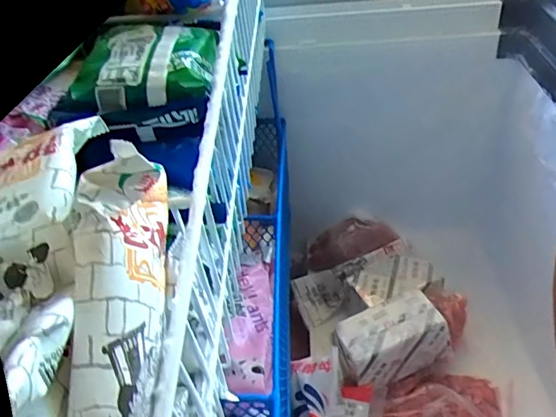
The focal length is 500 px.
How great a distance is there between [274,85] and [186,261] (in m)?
0.46

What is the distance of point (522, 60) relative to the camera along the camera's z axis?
608mm

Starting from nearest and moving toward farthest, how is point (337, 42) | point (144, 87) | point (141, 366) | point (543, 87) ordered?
point (141, 366), point (144, 87), point (543, 87), point (337, 42)

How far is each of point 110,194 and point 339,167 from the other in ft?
1.94

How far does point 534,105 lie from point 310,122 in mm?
282

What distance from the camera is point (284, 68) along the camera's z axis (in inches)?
25.47

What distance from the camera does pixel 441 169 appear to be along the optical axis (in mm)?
733

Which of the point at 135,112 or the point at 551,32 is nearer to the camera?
the point at 135,112

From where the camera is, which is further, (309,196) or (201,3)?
(309,196)

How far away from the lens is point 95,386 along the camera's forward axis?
0.573 ft

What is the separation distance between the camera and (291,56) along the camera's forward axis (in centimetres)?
64.4

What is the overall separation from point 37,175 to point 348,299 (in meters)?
0.55

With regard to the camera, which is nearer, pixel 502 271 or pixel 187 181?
pixel 187 181

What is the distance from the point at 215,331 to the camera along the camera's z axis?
0.31 m

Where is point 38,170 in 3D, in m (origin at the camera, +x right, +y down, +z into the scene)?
(-0.109, -0.017, 0.229)

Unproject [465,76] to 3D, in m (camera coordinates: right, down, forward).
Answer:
(0.247, -0.173, 0.662)

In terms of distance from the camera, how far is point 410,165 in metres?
0.77

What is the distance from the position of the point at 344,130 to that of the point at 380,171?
0.308 feet

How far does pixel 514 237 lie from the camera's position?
68.8 centimetres

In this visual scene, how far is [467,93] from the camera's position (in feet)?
2.22

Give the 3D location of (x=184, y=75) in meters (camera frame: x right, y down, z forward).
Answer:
(-0.061, -0.087, 0.329)

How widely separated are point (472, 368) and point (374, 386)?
158 mm

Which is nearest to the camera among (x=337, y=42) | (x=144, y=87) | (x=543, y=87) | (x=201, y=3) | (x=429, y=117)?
(x=144, y=87)
